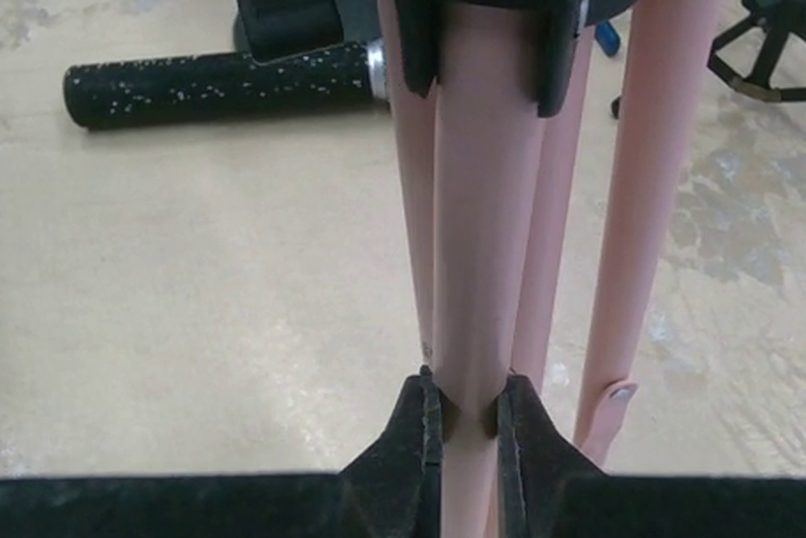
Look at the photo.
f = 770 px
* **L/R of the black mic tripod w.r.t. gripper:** right
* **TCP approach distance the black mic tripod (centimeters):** 33.1
